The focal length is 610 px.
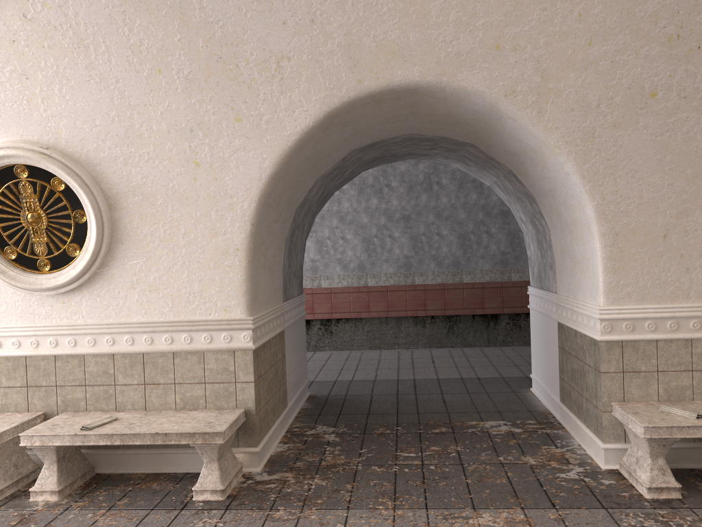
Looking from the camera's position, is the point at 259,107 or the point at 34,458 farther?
the point at 34,458

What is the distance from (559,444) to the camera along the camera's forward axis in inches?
205

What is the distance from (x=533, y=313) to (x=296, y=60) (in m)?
4.28

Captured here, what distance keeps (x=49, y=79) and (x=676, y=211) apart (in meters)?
4.59

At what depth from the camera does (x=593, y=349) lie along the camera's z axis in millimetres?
4785

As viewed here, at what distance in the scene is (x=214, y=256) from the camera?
15.7 ft

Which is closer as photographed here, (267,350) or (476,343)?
(267,350)

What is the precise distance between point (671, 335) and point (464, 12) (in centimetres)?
279

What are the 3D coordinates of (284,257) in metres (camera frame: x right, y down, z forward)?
(-0.67, -0.06, 6.13)

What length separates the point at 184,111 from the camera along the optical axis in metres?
4.35

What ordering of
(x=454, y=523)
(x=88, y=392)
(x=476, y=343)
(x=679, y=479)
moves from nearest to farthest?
1. (x=454, y=523)
2. (x=679, y=479)
3. (x=88, y=392)
4. (x=476, y=343)

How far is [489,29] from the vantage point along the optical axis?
3897mm

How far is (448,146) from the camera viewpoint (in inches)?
252

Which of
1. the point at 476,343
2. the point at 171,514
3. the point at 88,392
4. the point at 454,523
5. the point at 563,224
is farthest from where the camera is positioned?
the point at 476,343

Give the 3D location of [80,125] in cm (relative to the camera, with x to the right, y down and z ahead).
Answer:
(-198, -101, 446)

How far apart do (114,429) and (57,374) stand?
3.10 feet

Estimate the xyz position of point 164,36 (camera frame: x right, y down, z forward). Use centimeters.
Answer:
(-123, -150, 401)

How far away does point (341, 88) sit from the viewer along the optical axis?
4205 millimetres

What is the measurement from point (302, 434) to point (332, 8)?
12.5 ft

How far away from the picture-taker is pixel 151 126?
14.5ft

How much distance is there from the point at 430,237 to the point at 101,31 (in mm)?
9354

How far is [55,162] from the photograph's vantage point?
4.53 metres

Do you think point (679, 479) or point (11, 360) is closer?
point (679, 479)
